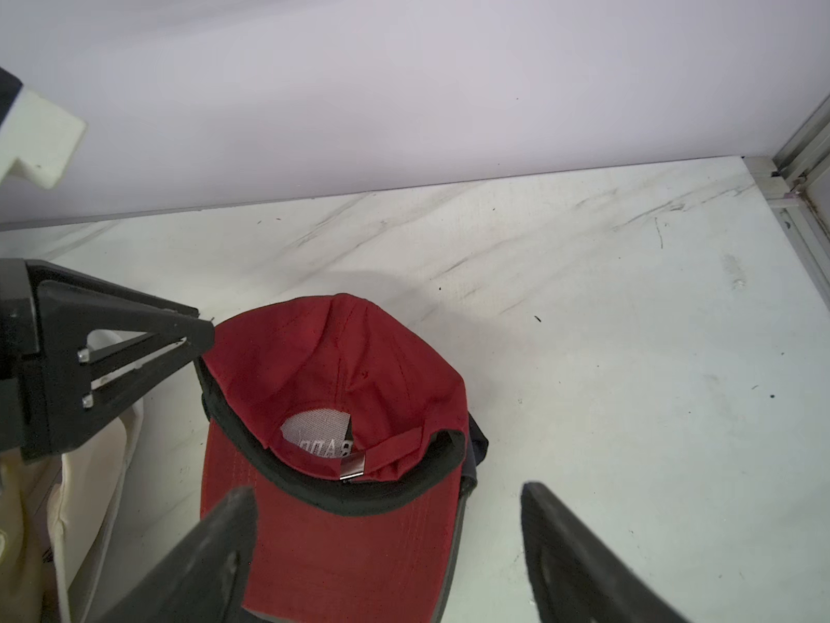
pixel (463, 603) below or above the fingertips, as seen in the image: below
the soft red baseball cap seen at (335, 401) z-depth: 31.3 cm
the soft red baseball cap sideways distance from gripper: left 4.5 cm
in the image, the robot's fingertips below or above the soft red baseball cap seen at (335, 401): below
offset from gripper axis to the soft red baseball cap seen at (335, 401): left 4.5 cm, then down 12.4 cm
